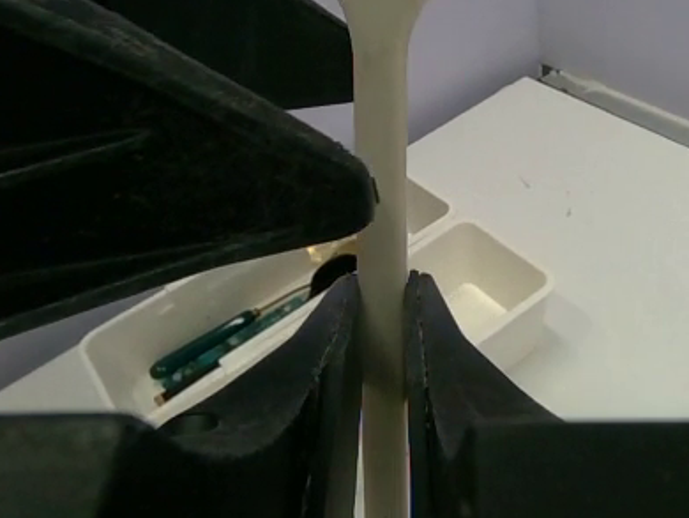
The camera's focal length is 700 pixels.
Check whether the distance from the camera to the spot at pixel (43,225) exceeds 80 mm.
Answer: Yes.
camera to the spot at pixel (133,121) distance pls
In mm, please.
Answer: I'd say 103 mm.
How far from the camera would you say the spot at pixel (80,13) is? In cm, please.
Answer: About 9.7 cm.
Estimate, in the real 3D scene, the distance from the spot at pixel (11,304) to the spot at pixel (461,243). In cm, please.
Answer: About 41.2 cm, straight-line.
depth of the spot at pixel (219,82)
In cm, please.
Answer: 10.6 cm.
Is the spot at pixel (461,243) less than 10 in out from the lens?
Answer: No.
